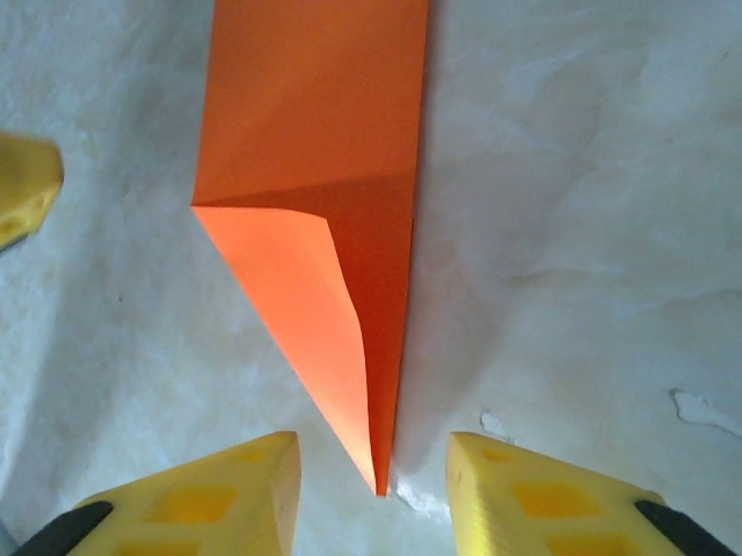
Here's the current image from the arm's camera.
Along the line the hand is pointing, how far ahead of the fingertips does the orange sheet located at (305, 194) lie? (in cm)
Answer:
10.4 cm ahead.
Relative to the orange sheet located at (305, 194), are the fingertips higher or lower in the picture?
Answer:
In the picture, the fingertips appear lower than the orange sheet located at (305, 194).
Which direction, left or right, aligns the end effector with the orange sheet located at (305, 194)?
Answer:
Left for the orange sheet located at (305, 194).
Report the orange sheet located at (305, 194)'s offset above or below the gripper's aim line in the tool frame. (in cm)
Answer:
It's 2.7 cm up.
